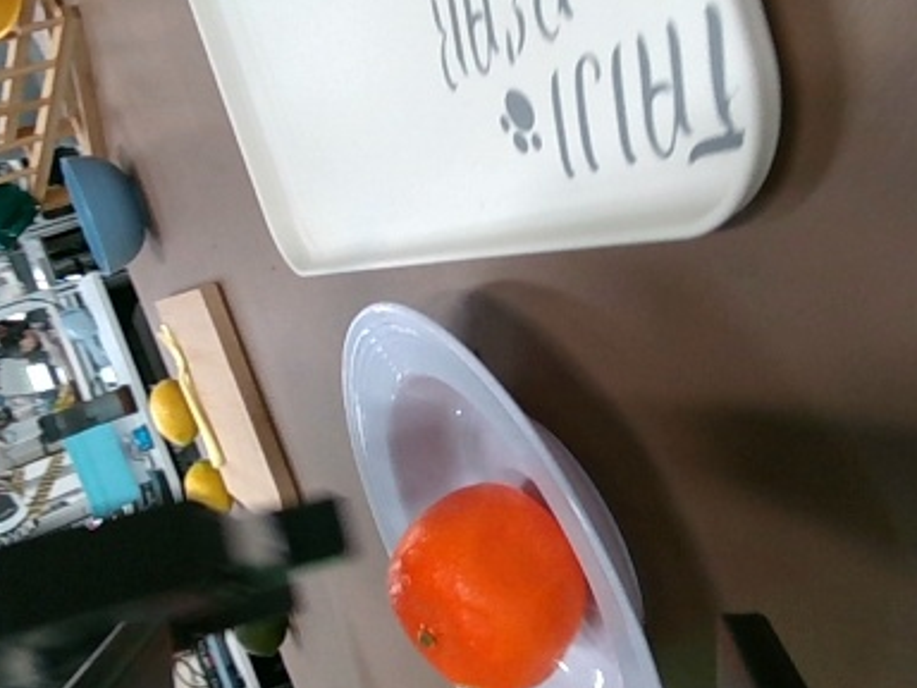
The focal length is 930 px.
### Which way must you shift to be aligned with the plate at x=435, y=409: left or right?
left

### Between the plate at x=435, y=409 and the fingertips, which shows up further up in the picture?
the plate at x=435, y=409

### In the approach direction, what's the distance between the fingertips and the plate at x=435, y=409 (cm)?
20.6 cm

